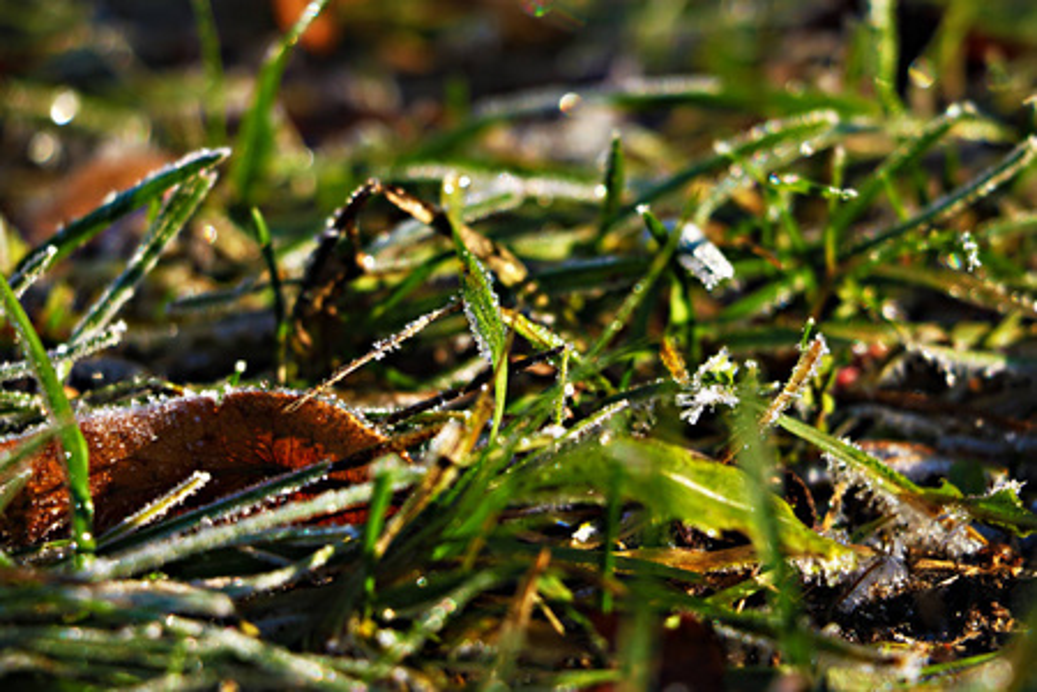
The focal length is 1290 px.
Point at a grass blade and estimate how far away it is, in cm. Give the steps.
Pixel: (480, 305)
Edge pixels: (448, 178), (496, 432)
Size in the image = sqrt((496 - 448)**2 + (432 - 178)**2) = 258 px
Real size ~ 3.2 cm
Depth = focal length * real size / size in the image = 1290 * 3.2 / 258 = 16.0 cm
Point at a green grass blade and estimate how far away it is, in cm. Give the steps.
Pixel: (678, 490)
Edge pixels: (512, 476), (849, 550)
Size in the image = sqrt((849 - 512)**2 + (550 - 476)**2) = 345 px
Real size ~ 3.8 cm
Depth = focal length * real size / size in the image = 1290 * 3.8 / 345 = 14.2 cm
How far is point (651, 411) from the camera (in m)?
0.158
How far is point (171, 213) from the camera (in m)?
0.182
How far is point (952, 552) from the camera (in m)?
0.154
